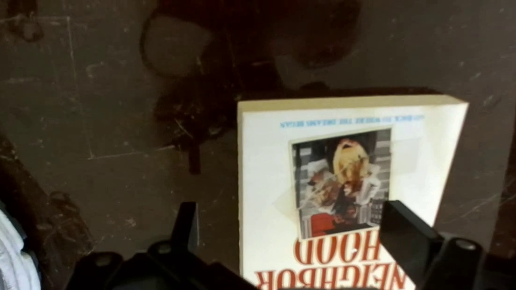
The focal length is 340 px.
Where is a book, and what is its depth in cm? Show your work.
Pixel: (339, 154)
Opposite edges: (239, 198), (442, 195)
Size in pixels = √((442 - 239)² + (198 - 195)²) = 203 px
True size ≈ 10.5 cm
Depth = focal length · true size / size in pixels = 340 · 10.5 / 203 = 17.6 cm
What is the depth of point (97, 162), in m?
0.181
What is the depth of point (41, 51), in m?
0.156
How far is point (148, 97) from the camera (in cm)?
16.7
